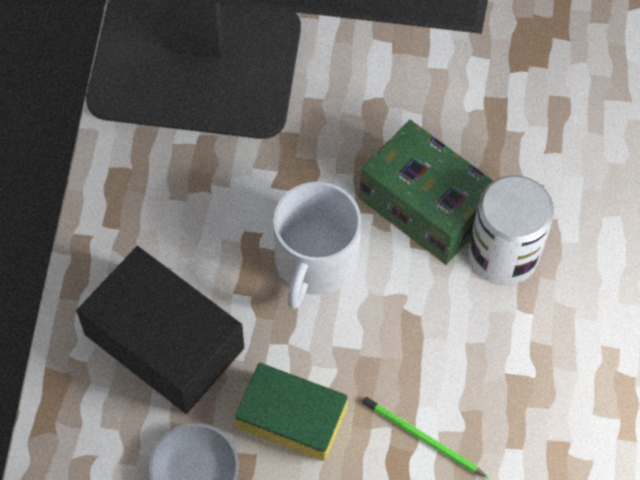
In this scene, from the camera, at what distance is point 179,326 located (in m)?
1.464

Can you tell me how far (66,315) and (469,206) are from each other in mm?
425

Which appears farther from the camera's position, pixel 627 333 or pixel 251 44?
pixel 251 44

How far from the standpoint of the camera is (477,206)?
4.990 feet

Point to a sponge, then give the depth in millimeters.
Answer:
(291, 411), 1460 millimeters

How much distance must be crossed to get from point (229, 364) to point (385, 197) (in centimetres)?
23.4

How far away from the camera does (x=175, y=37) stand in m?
1.637

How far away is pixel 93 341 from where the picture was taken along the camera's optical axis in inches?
59.99

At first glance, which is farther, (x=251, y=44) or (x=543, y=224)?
(x=251, y=44)

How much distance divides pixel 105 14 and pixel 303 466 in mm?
567

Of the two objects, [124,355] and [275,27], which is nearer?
[124,355]

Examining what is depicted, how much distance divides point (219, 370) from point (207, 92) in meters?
0.327

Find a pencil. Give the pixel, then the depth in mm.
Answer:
(423, 436), 1478 mm

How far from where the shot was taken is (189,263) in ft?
5.138

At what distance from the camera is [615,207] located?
1.599 meters

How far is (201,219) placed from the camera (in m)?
1.588

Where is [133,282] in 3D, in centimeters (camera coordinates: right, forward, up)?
(-18.3, 148.4, -4.2)

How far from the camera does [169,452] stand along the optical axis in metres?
1.470

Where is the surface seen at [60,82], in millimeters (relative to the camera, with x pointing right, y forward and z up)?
(-414, 2404, 251)
